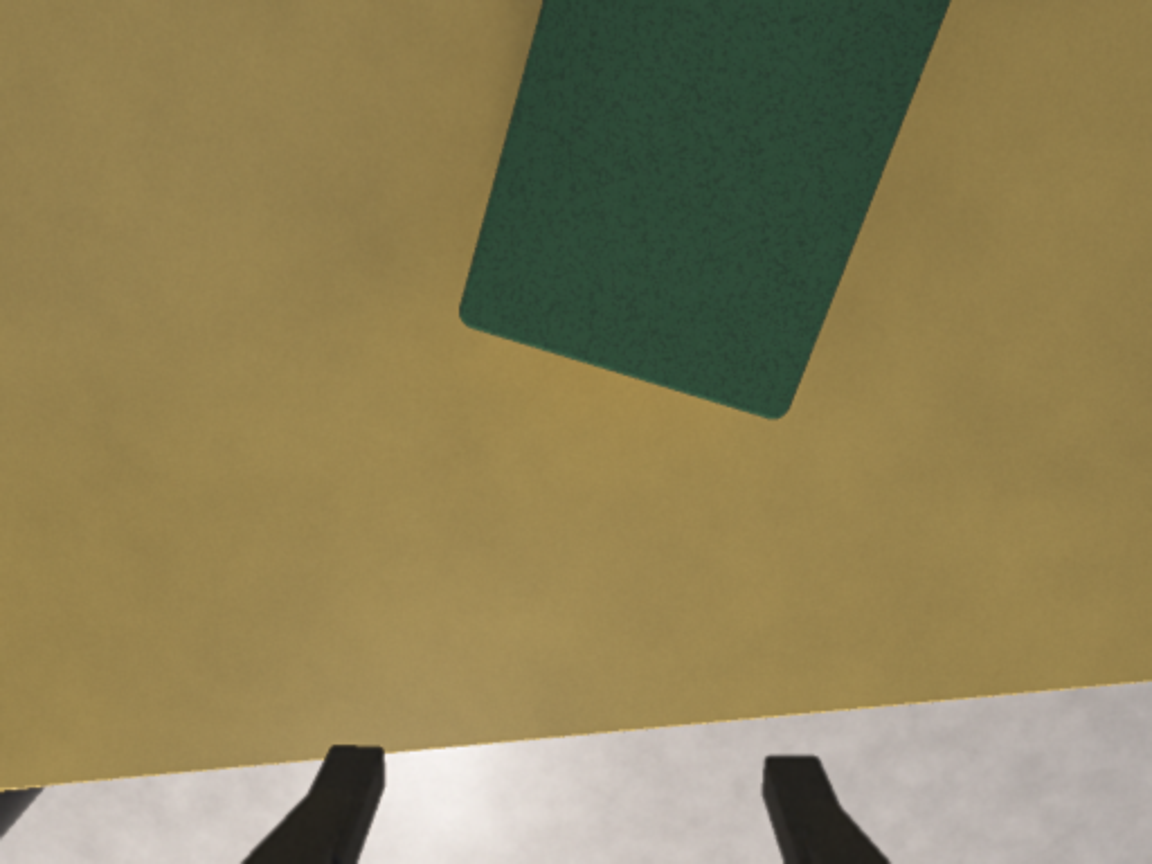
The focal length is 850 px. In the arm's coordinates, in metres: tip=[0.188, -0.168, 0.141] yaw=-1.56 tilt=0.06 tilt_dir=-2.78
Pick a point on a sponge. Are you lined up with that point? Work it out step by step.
Sponge: pixel (694, 183)
Where the gripper would land: (571, 543)
Gap right in the image ≈ 0.022 m
Gap up in the image ≈ 0.096 m
Image right, in the arm's axes = (cos(yaw), sin(yaw)) = (cos(-1.56), sin(-1.56)) = (0.011, -1.000)
Image up, in the arm's axes = (-sin(yaw), cos(yaw)) = (1.000, 0.011)
Move = gap right × image right + gap up × image up = 0.022 × (0.011, -1.000) + 0.096 × (1.000, 0.011) = (0.096, -0.021) m
Target = tip + move = (0.188, -0.168) + (0.096, -0.021) = (0.284, -0.189) m
Length of the move = √(0.096² + (-0.021)²) = 0.098 m
Lined up (within 0.02 m)? 0.098 ≥ 0.02, so no
